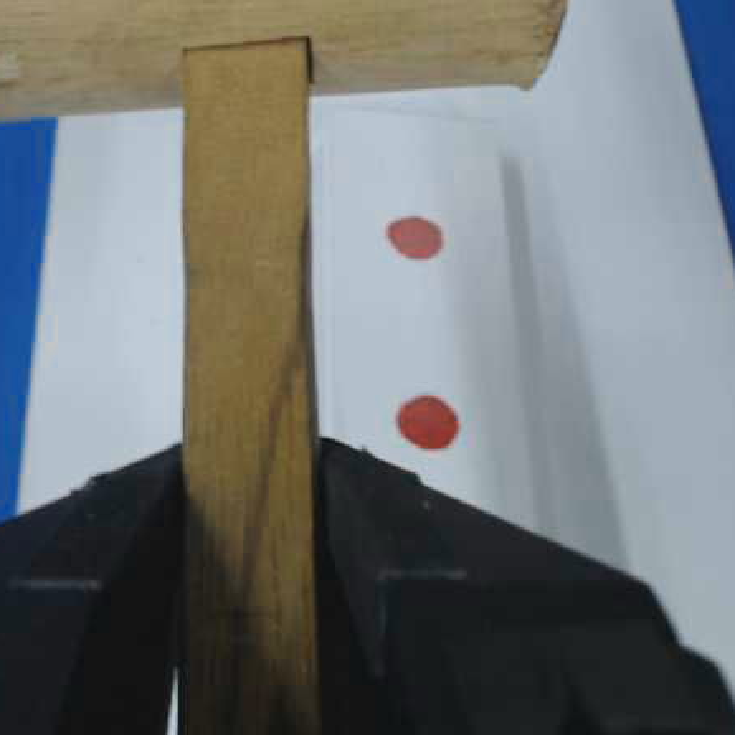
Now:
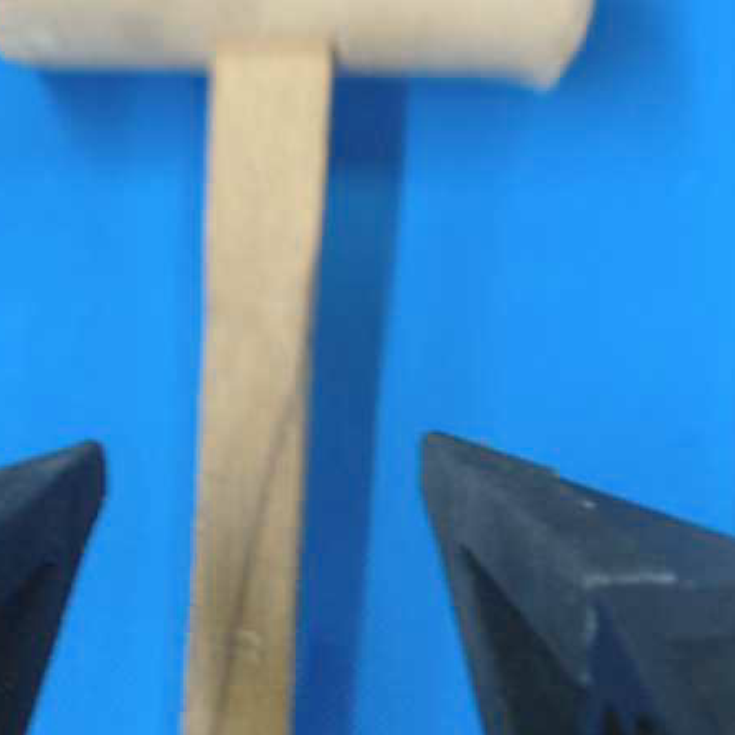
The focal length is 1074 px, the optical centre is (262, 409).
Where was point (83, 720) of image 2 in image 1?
out of view
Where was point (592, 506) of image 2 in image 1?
on the gripper
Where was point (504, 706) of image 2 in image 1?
on the gripper
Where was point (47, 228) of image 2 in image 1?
out of view
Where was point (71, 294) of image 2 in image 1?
out of view
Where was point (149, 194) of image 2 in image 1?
out of view
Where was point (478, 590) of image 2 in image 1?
on the gripper
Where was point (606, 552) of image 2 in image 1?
on the gripper
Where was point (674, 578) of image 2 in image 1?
on the gripper
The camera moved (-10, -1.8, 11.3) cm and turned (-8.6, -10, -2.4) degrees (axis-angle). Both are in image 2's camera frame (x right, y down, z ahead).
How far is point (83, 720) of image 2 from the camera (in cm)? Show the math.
Match in image 1: out of view, so can't triangulate
Estimated depth: about 17.7 cm
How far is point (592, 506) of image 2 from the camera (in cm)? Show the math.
Match in image 1: it moves with the camera, so can't triangulate
Estimated depth: about 11.2 cm
